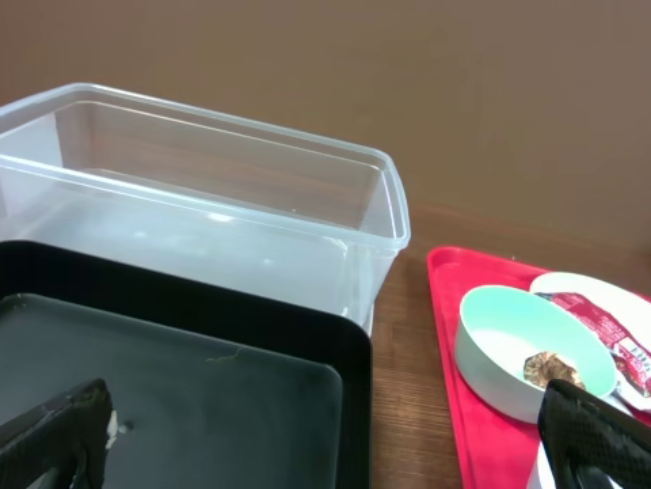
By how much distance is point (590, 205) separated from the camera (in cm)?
61.8

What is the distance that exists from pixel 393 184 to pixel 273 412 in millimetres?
207

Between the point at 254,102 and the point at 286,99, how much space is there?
0.042m

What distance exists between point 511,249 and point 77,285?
19.25 inches

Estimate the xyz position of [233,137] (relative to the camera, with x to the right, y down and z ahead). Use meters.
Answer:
(-0.090, -0.105, 0.435)

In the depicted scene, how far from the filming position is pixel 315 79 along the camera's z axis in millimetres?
547

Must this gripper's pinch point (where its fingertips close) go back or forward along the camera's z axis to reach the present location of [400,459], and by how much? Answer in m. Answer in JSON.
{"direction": "forward", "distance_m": 0.178}

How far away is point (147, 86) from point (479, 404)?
1.719ft

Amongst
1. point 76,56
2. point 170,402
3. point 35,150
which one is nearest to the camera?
point 170,402

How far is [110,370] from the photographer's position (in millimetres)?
278

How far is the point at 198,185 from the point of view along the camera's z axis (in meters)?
0.465

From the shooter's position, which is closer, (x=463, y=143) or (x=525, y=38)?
(x=525, y=38)

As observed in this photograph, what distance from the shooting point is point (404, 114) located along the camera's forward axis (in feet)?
1.851

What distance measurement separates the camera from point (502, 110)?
55.5cm

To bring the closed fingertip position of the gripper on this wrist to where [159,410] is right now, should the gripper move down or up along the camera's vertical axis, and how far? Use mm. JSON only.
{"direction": "down", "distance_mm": 65}

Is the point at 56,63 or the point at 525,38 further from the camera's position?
the point at 56,63

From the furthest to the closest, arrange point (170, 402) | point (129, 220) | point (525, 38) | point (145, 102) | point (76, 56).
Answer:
point (76, 56) > point (525, 38) > point (145, 102) > point (129, 220) > point (170, 402)

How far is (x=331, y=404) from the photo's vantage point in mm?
293

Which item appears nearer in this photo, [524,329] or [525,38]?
[524,329]

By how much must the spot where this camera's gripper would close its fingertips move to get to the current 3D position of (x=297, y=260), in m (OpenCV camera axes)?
(-0.019, -0.023, 0.211)

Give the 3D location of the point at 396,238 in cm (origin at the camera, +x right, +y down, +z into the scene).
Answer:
(4.7, -0.4, 29.0)

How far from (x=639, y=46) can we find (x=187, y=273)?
56.5cm

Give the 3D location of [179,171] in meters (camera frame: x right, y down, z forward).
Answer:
(-0.151, -0.075, 0.458)

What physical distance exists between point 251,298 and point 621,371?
0.960 feet

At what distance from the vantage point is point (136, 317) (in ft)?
1.046

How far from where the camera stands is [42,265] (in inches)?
12.10

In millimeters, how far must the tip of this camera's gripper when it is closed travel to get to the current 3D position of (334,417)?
204
